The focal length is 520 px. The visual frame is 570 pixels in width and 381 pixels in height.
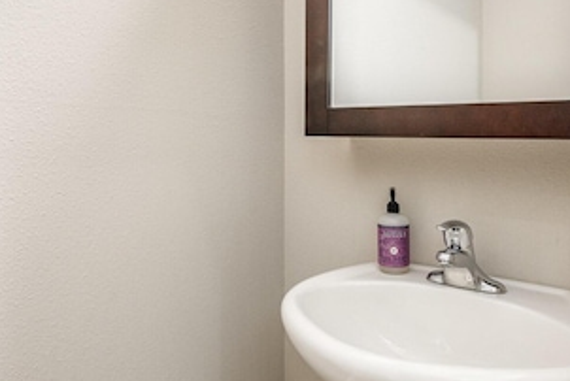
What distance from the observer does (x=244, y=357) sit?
126 cm

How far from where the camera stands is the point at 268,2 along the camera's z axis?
124 cm

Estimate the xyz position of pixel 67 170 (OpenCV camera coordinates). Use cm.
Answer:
(-37, -4, 90)

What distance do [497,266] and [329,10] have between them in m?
0.64

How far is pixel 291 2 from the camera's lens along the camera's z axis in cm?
127

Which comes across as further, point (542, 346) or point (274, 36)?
point (274, 36)

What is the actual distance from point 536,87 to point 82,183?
32.4 inches

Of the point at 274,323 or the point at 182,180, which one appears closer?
the point at 182,180

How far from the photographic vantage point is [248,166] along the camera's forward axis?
4.03ft

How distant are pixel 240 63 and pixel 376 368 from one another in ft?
2.47

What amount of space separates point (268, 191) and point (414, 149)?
377 mm

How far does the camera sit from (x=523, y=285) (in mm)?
985

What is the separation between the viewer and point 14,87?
0.82 metres

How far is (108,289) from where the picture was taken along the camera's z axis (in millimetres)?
982

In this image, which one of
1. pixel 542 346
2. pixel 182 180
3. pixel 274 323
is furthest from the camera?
pixel 274 323

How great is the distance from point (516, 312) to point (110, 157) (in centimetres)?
76

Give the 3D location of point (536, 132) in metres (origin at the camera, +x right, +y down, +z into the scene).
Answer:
(0.43, -0.10, 0.87)

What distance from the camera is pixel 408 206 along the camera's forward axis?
1.13m

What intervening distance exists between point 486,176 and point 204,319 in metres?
0.66

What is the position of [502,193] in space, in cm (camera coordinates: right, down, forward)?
(42, 0, 100)

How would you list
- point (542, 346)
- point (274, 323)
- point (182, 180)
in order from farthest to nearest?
point (274, 323)
point (182, 180)
point (542, 346)

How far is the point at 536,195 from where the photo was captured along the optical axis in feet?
3.15

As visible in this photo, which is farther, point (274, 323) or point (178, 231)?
point (274, 323)
